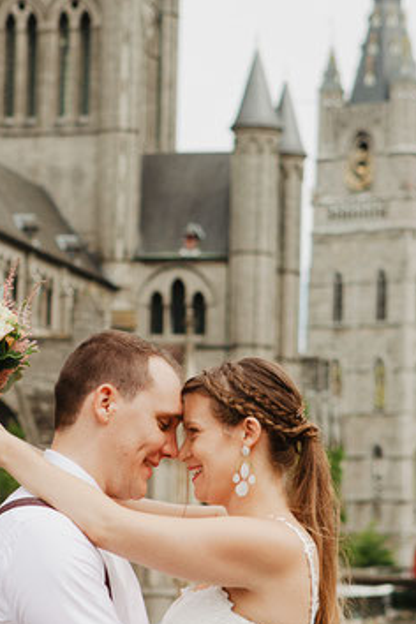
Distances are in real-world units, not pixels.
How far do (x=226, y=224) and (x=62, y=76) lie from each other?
792 cm

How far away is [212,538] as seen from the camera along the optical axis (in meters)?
4.25

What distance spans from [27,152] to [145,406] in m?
64.9

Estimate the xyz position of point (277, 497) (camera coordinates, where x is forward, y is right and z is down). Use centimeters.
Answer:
(463, 17, 45)

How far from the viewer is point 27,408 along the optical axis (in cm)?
5476

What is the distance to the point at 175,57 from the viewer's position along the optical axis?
73.5m

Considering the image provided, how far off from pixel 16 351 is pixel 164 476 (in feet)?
169

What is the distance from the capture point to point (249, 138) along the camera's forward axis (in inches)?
2628

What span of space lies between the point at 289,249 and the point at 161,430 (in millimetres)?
64943

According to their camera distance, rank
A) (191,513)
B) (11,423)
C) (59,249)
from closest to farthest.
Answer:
(191,513) → (11,423) → (59,249)

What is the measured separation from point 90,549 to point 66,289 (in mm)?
59682

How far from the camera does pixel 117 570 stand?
436 cm

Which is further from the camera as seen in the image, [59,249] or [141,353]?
[59,249]

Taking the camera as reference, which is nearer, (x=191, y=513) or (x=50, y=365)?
(x=191, y=513)

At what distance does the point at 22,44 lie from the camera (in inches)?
2716

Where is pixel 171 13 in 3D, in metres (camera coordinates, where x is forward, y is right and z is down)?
(73.43, -1.39, -11.47)

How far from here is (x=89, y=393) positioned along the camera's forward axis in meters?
4.40

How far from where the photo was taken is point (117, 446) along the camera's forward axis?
4.43 m

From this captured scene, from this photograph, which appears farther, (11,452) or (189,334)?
(189,334)

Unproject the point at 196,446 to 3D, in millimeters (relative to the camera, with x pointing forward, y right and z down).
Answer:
(4592, -27, 322)

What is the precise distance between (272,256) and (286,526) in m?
63.3

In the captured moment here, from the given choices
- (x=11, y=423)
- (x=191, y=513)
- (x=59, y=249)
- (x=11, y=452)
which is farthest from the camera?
(x=59, y=249)

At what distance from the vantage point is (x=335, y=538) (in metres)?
4.68
